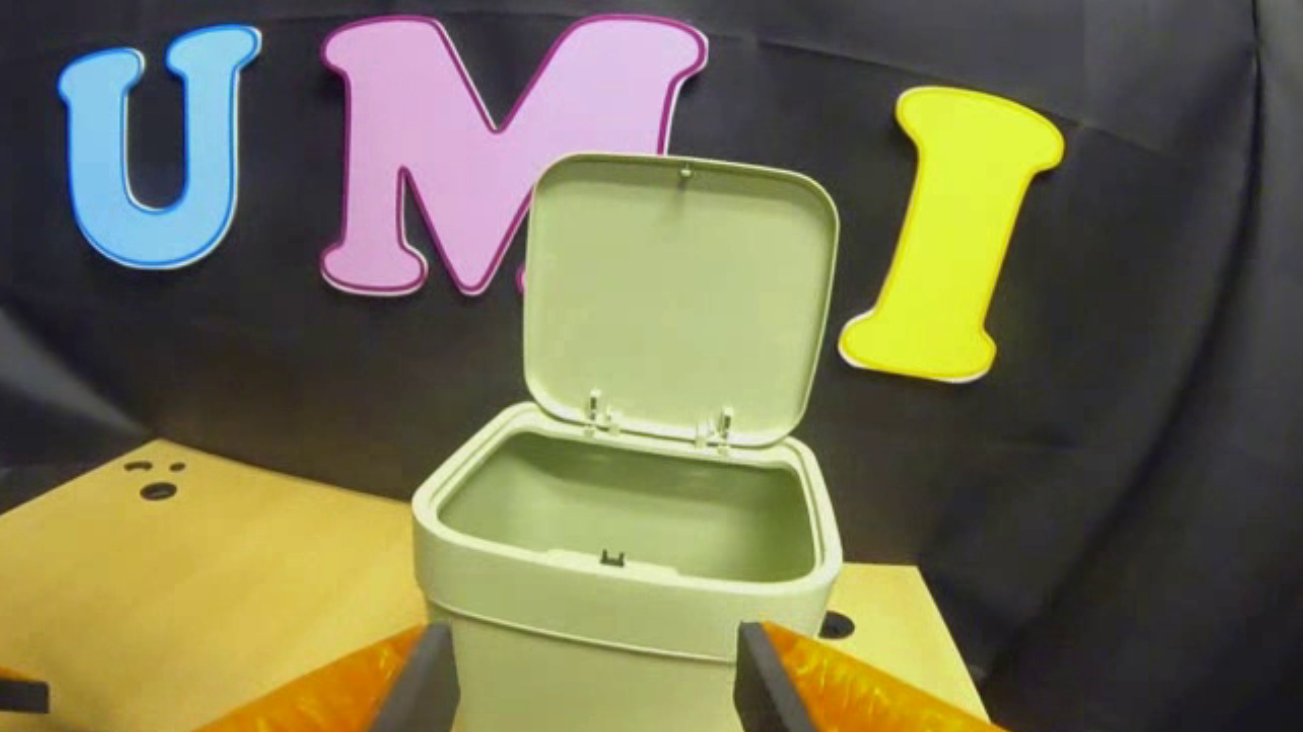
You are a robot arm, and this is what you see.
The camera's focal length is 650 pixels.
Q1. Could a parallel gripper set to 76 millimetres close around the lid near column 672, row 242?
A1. no

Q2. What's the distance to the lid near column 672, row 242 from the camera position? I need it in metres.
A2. 0.380 metres

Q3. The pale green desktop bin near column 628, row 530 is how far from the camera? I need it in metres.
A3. 0.466 metres

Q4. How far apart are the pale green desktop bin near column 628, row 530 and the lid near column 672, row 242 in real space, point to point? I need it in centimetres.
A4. 23.8 centimetres

